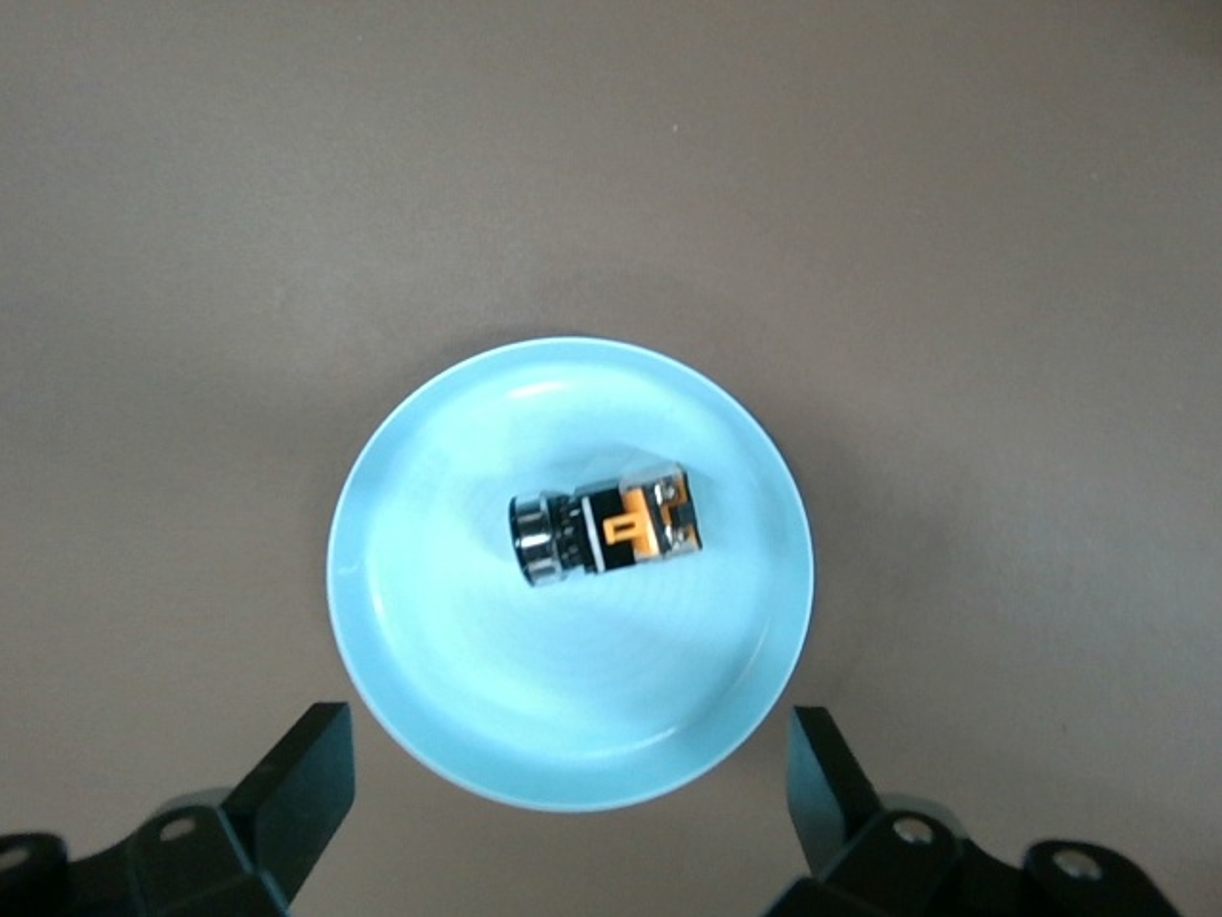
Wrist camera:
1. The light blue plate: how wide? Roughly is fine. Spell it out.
Seven inches.
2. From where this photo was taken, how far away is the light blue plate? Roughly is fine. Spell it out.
Twelve inches.
